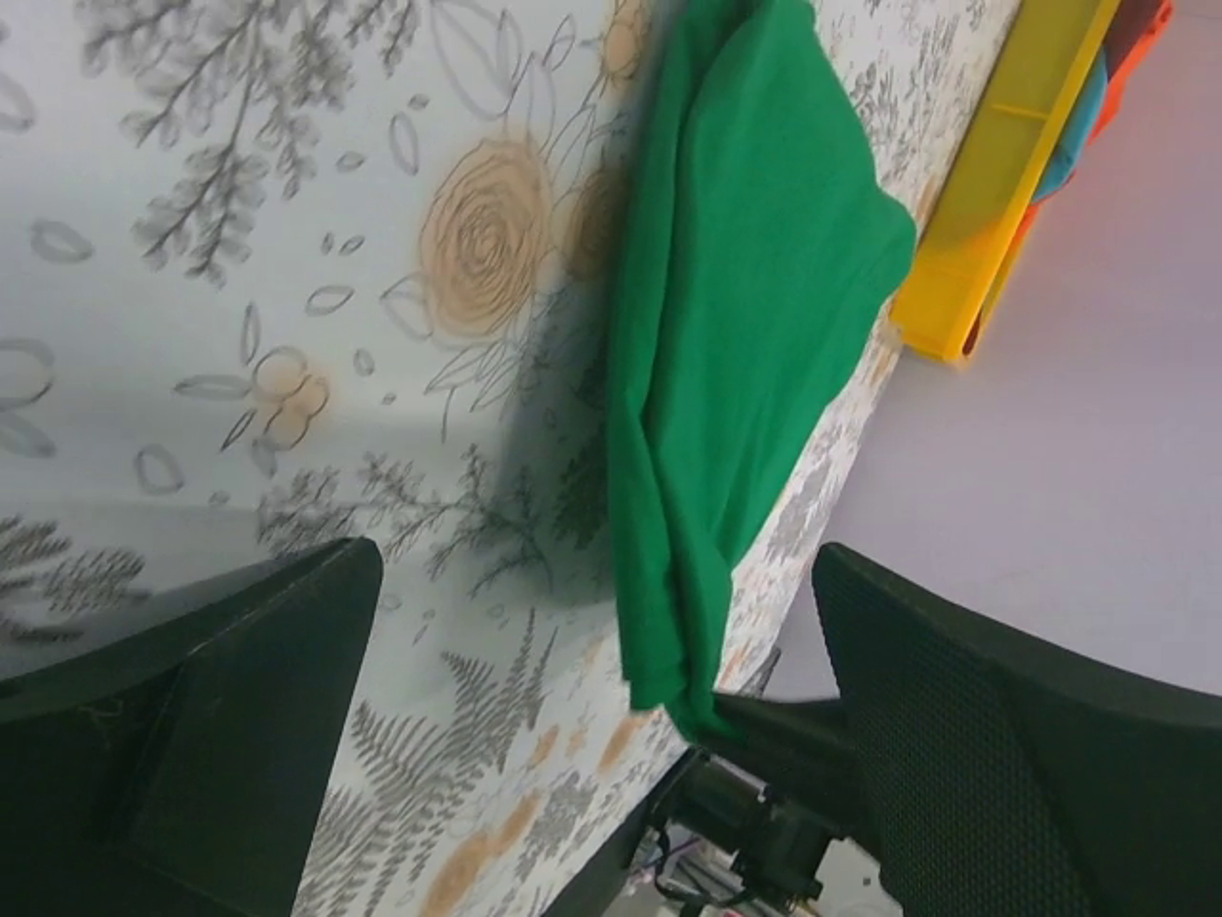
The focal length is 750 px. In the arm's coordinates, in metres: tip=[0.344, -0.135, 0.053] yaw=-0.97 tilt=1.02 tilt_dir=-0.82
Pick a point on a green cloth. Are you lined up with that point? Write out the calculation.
Green cloth: pixel (766, 253)
Spot straight below the gripper: (437, 482)
Offset right in the picture ≈ 0.119 m
Offset up in the picture ≈ 0.011 m
Picture right, in the arm's axes = (cos(yaw), sin(yaw)) = (cos(-0.97), sin(-0.97)) = (0.565, -0.825)
Picture up, in the arm's axes = (-sin(yaw), cos(yaw)) = (0.825, 0.565)
Move = offset right × picture right + offset up × picture up = 0.119 × (0.565, -0.825) + 0.011 × (0.825, 0.565) = (0.076, -0.092) m
Goal = tip + move = (0.344, -0.135) + (0.076, -0.092) = (0.420, -0.227) m
Length of the move = √(0.076² + (-0.092)²) = 0.119 m
Lined up (within 0.02 m)? 0.119 ≥ 0.02, so no
